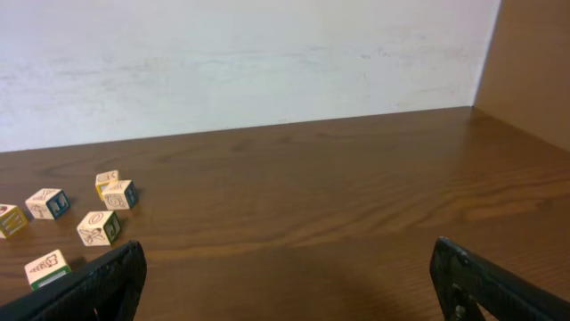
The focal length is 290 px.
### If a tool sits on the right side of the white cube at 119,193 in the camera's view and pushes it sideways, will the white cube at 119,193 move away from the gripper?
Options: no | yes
yes

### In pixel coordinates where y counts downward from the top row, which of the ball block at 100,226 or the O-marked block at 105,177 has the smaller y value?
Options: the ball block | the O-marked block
the O-marked block

